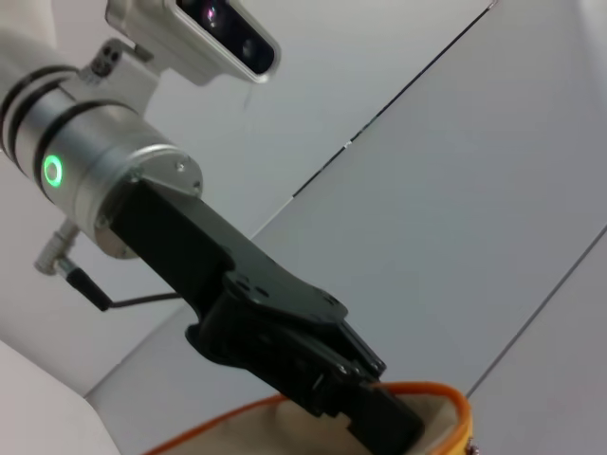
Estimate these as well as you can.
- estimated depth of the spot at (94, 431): 27.1 in
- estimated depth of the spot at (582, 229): 24.7 in
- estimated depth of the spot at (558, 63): 31.7 in
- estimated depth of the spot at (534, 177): 27.5 in
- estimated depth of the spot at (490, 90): 32.7 in
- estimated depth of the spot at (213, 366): 28.5 in
